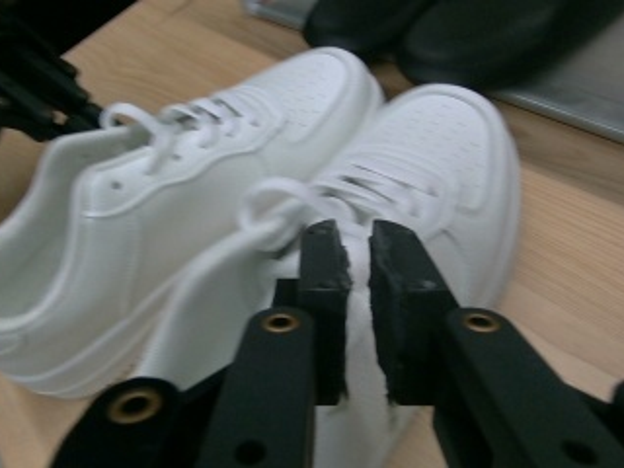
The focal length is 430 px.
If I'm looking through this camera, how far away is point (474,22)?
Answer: 10.9 in.
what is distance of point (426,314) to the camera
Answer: 3.0 in.
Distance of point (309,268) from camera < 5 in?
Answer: Yep.
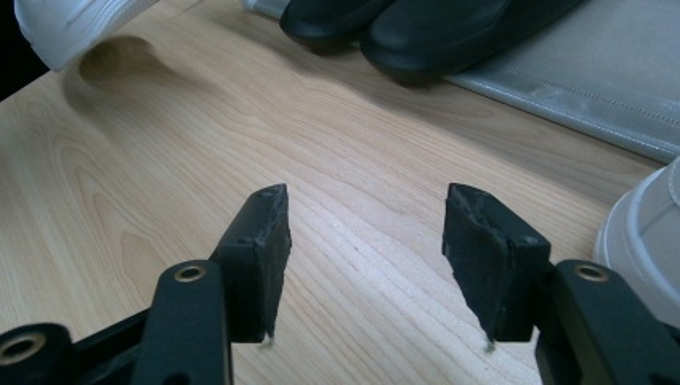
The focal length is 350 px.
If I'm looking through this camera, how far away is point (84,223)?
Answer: 10.3 in.
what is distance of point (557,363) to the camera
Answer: 2.6 in.
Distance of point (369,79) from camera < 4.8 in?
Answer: Nope.
